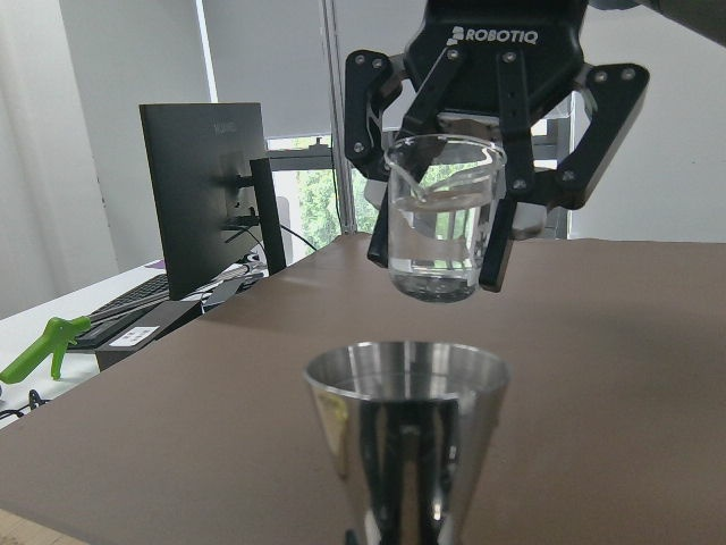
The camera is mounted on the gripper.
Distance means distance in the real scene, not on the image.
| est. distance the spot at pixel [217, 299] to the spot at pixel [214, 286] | 138 millimetres |
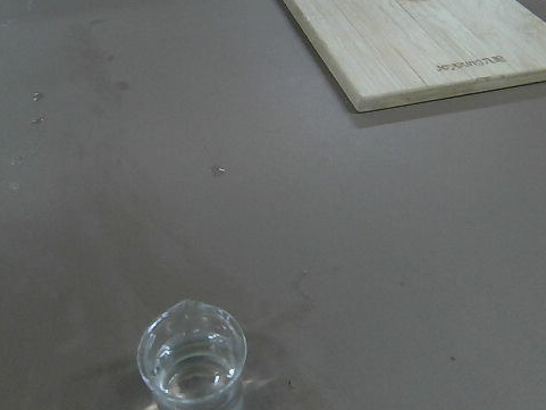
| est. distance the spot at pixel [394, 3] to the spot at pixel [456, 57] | 113 millimetres |
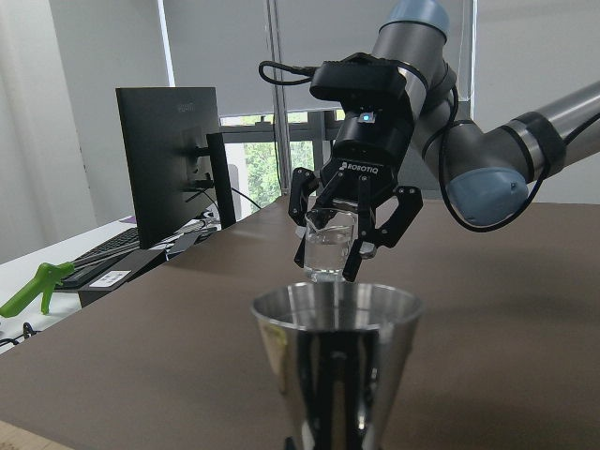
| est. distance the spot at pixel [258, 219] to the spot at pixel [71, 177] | 1557 millimetres |
